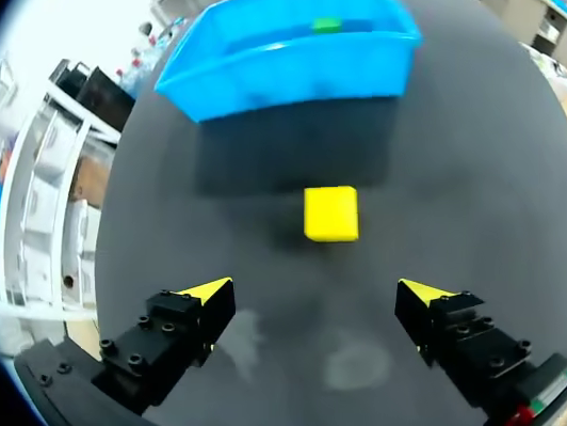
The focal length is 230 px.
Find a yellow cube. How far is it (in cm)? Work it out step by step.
Position in the image: (331, 211)
Opposite edges: (304, 214), (358, 214)
Apparent size = 358 - 304 = 54 px
Actual size ≈ 3.3 cm
Depth = focal length × actual size / apparent size = 230 × 3.3 / 54 = 14.1 cm
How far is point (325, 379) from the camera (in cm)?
13.1
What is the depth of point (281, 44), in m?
0.13
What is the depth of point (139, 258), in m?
0.18
